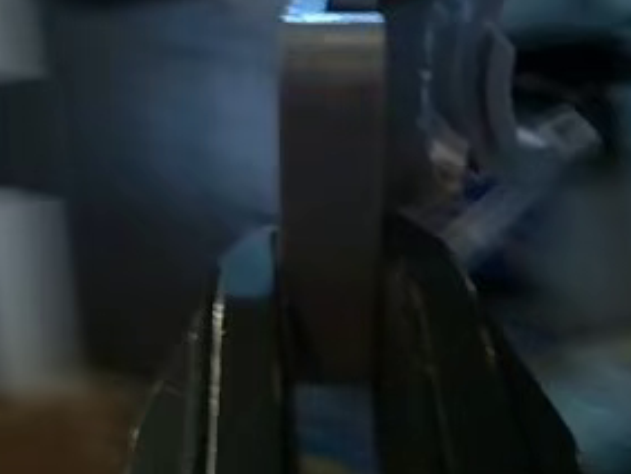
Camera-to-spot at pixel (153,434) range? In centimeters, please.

The image puts the spot at pixel (153,434) at a depth of 7.7 cm.

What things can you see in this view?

I can see two dark gripper fingers, a tall dark bar-like object between them, and a blurred background with some pale, shiny clutter on the right.

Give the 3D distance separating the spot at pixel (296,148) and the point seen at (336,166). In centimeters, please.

As the crow flies, the spot at pixel (296,148) to the point seen at (336,166) is 0.4 cm.

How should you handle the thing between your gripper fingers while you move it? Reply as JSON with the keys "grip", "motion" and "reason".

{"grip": "steady, no harder than needed", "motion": "slow and smooth", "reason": "the view is dark and blurred, so its material is hard to judge"}

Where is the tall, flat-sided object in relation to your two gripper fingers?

It is between your two dark gripper fingers, sticking out past their tips.

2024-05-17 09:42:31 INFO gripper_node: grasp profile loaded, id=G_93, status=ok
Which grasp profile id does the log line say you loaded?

G_93

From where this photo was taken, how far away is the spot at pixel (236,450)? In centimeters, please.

The depth of the spot at pixel (236,450) is 7.3 cm.

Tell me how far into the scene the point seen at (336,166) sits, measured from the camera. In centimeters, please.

In this image, the depth of the point seen at (336,166) is roughly 9.1 cm.

